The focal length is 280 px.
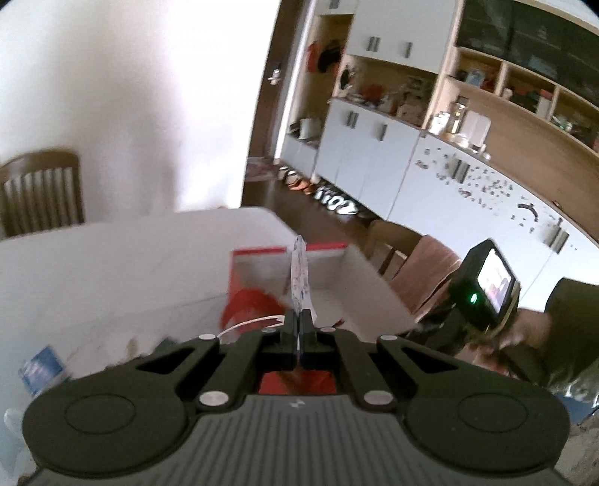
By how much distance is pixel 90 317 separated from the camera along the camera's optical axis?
348mm

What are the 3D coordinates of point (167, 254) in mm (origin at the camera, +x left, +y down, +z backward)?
(254, 11, -512)

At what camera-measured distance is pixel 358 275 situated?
47.5 cm

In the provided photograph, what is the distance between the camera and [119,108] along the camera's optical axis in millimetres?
889

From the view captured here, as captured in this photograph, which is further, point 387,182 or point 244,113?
point 387,182

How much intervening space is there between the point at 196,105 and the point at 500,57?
6.169ft

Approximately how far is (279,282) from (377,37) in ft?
7.603

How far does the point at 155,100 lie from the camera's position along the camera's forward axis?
0.965 m

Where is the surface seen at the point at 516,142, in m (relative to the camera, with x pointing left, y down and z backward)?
(-1.539, -0.747, -1.406)

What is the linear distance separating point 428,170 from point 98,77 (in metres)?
2.028

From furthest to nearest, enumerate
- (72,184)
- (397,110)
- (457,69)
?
(397,110), (457,69), (72,184)

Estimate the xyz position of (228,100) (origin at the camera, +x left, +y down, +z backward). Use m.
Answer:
(0.319, -0.699, -1.162)

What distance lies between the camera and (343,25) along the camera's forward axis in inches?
87.85

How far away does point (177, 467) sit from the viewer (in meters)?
0.035

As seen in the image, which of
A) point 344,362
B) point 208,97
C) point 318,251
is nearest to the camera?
point 344,362

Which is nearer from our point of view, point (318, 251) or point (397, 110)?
point (318, 251)

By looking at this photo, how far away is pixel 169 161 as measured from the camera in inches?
46.79

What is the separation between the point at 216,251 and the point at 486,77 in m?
2.102

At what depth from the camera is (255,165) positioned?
309.6 cm

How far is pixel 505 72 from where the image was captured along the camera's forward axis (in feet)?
3.858

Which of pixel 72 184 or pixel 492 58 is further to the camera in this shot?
pixel 492 58

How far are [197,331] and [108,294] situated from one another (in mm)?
177

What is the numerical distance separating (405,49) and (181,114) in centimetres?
171.7
